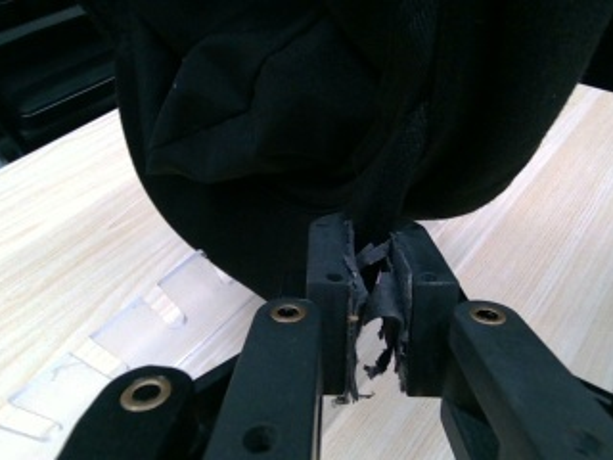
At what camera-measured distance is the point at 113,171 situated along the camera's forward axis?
40.9 cm

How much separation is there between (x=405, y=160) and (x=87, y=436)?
0.09m

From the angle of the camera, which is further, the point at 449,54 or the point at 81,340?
the point at 81,340

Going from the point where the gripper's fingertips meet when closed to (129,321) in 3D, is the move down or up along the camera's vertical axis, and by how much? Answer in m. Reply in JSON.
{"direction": "down", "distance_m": 0.039}

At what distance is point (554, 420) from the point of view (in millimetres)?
50

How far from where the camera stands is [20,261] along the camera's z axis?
343mm

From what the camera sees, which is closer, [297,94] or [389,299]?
[389,299]

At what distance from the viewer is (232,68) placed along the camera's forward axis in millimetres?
149

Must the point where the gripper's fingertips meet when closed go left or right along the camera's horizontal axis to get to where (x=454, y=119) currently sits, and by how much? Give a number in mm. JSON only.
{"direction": "right", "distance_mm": 21}

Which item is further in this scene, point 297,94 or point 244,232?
point 244,232

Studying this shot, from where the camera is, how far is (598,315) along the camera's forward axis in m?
0.25

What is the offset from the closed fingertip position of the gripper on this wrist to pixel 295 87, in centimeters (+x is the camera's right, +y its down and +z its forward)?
(-1.9, -5.4, 2.3)

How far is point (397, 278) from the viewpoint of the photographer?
0.300 ft

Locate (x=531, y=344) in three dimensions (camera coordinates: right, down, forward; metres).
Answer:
(0.036, 0.018, 0.064)

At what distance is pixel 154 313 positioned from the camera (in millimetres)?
227

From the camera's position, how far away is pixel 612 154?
1.137 ft

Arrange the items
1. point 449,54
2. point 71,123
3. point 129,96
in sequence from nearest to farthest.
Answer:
point 449,54 < point 129,96 < point 71,123

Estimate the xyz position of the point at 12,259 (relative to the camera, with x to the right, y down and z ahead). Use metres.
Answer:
(-0.235, 0.024, 0.345)

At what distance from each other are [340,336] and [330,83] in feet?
0.28

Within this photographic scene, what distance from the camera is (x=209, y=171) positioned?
16.8 centimetres

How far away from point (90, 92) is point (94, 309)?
1.04m

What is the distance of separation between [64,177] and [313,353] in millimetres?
425

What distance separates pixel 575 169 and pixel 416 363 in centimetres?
34.0

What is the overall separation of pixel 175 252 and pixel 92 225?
0.09 m

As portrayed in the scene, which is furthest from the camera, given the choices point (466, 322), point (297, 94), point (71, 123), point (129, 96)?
point (71, 123)

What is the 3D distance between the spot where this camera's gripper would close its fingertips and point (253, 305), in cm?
18.5

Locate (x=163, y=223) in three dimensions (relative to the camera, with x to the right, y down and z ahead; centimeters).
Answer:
(-11.8, -0.5, 35.2)
